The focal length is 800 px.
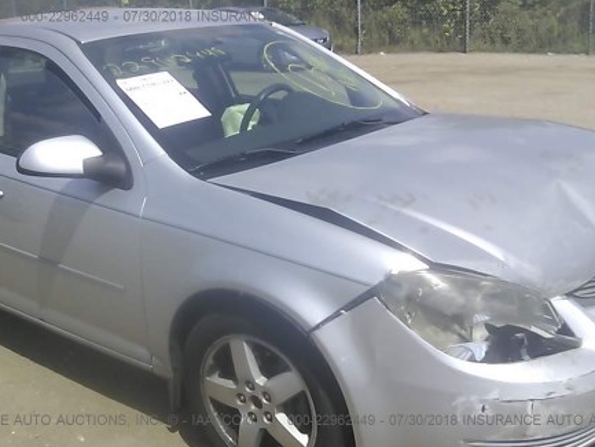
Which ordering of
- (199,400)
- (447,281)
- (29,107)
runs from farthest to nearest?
(29,107) > (199,400) > (447,281)

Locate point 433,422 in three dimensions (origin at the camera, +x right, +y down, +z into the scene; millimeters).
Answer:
(417, 611, 2445)

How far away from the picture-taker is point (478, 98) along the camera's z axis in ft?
40.3

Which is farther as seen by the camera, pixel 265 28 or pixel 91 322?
pixel 265 28

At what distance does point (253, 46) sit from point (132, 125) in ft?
3.41

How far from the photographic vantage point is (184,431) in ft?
11.2

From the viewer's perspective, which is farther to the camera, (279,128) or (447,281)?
(279,128)

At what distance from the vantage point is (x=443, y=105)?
11.6 m

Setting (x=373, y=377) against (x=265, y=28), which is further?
(x=265, y=28)

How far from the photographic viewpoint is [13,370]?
13.2ft

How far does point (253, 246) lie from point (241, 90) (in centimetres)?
124

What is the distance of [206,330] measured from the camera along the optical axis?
287cm

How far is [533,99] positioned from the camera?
38.8 ft

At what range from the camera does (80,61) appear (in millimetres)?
3338

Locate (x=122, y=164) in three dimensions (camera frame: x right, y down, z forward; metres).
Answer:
(-0.67, -0.23, 3.08)

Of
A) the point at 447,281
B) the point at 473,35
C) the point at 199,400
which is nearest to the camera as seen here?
the point at 447,281

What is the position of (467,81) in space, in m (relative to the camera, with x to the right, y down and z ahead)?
(3.11, -2.58, 14.85)

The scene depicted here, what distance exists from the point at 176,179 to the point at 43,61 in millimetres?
1010

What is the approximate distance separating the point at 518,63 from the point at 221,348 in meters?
16.1

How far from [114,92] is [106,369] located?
59.6 inches

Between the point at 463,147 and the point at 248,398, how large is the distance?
1.32 metres

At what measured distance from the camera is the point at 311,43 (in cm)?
434

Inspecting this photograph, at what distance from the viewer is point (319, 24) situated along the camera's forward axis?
25.2 metres
